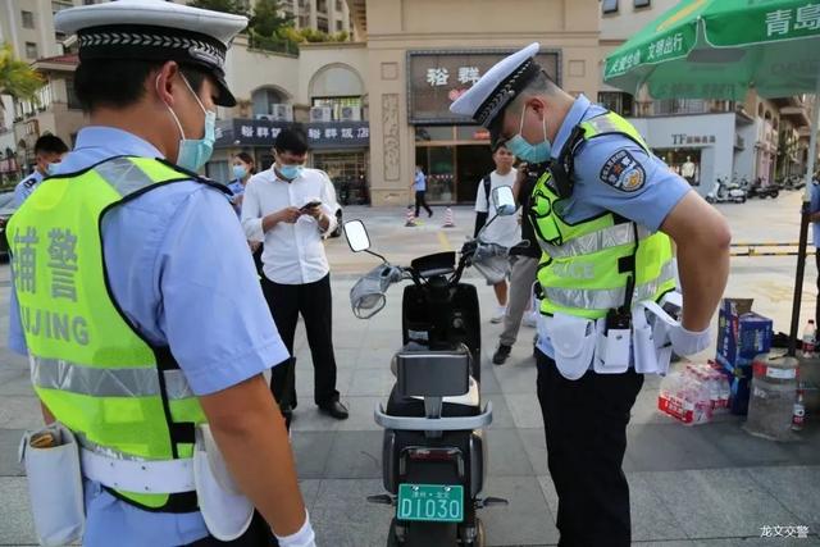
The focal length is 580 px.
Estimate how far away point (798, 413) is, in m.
3.43
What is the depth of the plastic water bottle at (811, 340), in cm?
392.4
